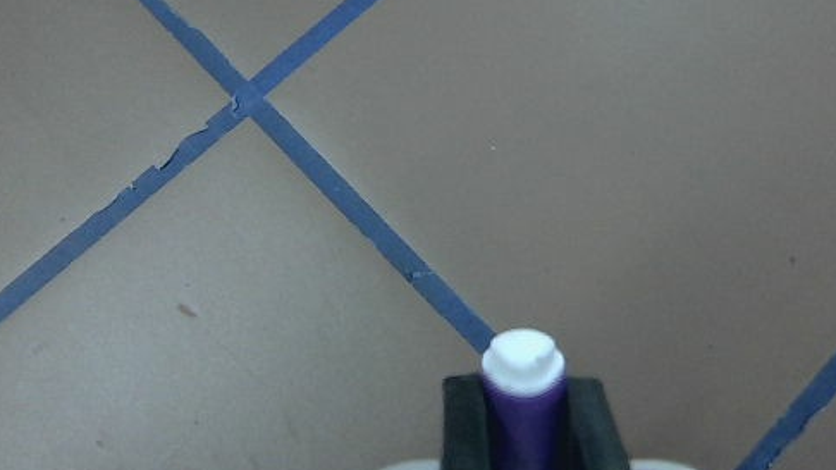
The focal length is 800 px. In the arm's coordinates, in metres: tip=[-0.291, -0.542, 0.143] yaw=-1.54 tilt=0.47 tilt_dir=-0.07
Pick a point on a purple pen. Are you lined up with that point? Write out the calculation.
Purple pen: at (523, 445)
Where the gripper would land: (522, 427)
Error right in the picture ≈ -0.002 m
Error up in the picture ≈ -0.003 m
Picture right, in the arm's axes = (cos(yaw), sin(yaw)) = (cos(-1.54), sin(-1.54)) = (0.031, -1.000)
Picture up, in the arm's axes = (-sin(yaw), cos(yaw)) = (1.000, 0.031)
Move = error right × picture right + error up × picture up = -0.002 × (0.031, -1.000) + (-0.003) × (1.000, 0.031) = (-0.003, 0.002) m
Goal = tip + move = (-0.291, -0.542) + (-0.003, 0.002) = (-0.294, -0.540) m
Distance to move = √((-0.003)² + 0.002²) = 0.004 m
Lined up (within 0.02 m)? 0.004 < 0.02, so yes
